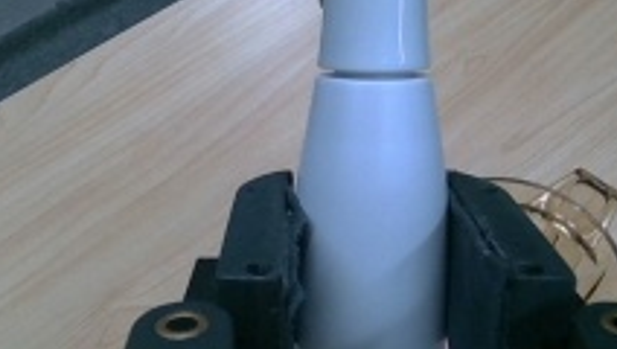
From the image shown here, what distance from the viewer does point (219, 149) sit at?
37.2cm

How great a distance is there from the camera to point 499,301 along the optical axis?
76mm

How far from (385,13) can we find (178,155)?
295 millimetres

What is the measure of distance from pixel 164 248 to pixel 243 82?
0.123 m

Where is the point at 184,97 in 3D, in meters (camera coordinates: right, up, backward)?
(-0.078, 0.048, -0.398)

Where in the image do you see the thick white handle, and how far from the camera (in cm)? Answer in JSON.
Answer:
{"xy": [368, 277], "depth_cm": 9.2}

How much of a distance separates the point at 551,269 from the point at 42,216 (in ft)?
1.080

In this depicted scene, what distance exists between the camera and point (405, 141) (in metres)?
0.091

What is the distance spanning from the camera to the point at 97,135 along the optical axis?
1.258ft

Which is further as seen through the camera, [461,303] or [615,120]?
[615,120]

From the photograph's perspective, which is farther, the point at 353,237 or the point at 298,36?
the point at 298,36

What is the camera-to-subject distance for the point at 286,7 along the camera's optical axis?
44.2cm

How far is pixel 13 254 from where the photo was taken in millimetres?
339

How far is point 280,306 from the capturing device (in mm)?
76

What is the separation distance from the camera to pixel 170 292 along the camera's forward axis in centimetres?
32.2

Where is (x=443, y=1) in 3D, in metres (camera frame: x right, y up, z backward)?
(0.093, 0.119, -0.438)

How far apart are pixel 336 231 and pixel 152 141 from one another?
0.997 ft

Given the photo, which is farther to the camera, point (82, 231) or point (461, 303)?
point (82, 231)
